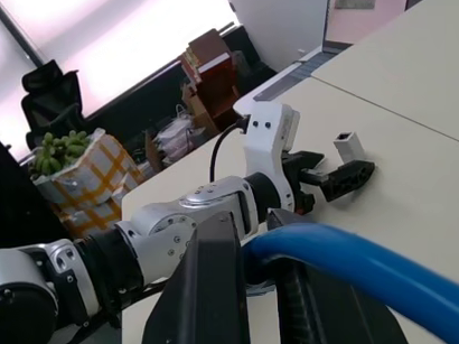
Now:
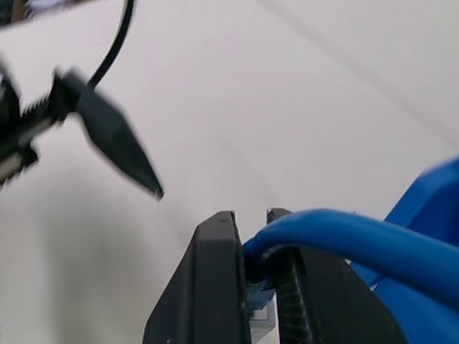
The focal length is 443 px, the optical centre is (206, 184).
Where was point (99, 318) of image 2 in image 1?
out of view
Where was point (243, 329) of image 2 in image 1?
on the gripper
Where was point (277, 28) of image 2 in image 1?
[382, 119]
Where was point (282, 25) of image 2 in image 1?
[387, 115]
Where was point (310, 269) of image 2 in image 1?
on the gripper
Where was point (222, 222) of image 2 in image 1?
on the gripper
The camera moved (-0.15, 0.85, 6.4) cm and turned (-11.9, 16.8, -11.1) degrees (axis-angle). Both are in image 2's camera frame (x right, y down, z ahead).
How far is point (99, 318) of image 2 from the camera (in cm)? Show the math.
Match in image 1: out of view, so can't triangulate
Depth by eye ~ 25.9 cm
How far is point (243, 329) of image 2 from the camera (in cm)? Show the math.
Match in image 1: it moves with the camera, so can't triangulate
Depth by eye ~ 6.3 cm
